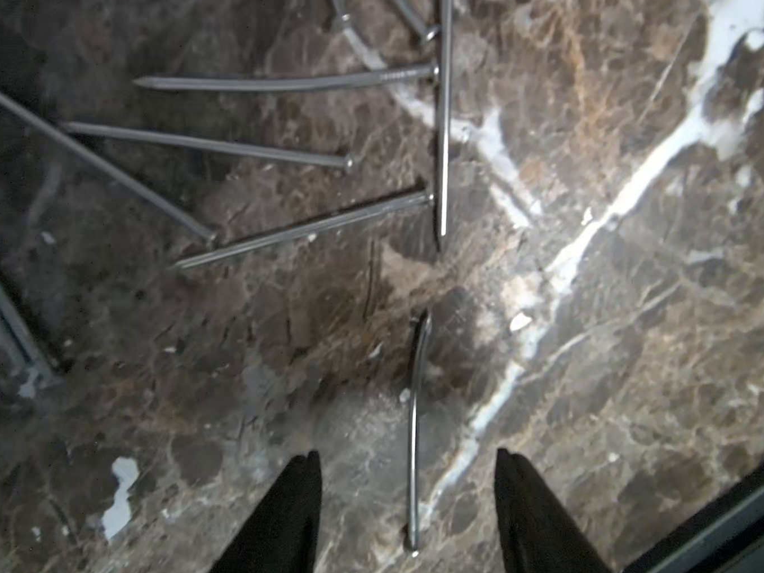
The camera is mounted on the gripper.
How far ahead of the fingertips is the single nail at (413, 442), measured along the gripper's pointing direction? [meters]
0.02 meters.
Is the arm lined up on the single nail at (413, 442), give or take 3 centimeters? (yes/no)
Yes.
